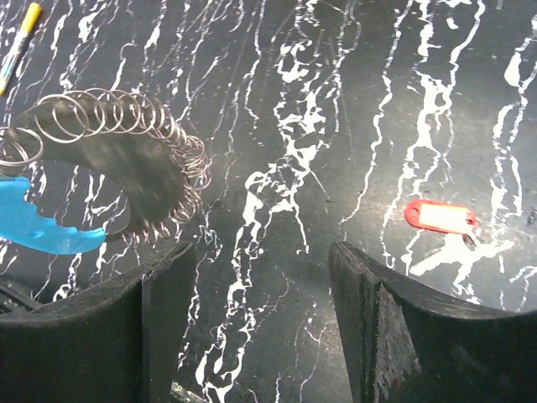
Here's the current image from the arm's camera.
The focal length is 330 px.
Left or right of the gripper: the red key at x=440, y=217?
right
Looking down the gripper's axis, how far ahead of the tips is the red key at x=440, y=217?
0.067 m
